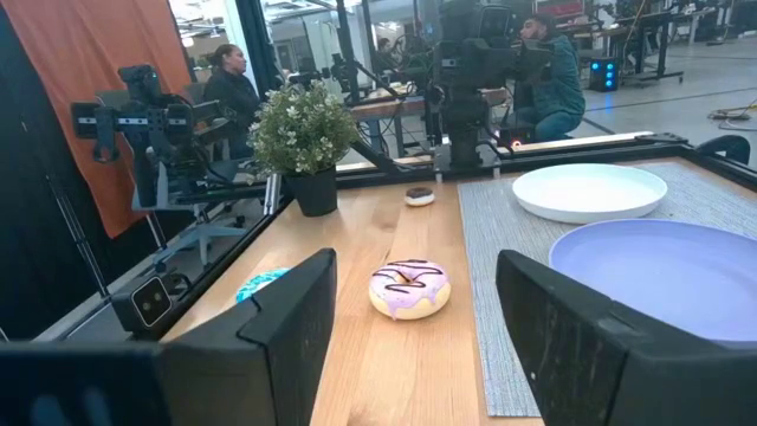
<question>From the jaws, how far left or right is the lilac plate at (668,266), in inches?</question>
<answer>Right: 10.9 in.</answer>
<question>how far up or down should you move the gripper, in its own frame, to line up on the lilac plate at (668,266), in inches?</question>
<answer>Down: 5.0 in.</answer>
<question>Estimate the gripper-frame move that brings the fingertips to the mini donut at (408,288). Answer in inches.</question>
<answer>Right: 0.8 in; down: 5.6 in; forward: 9.0 in.</answer>
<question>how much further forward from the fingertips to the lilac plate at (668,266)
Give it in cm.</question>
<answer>24.0 cm.</answer>
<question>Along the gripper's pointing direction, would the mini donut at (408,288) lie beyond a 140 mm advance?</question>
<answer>Yes.</answer>
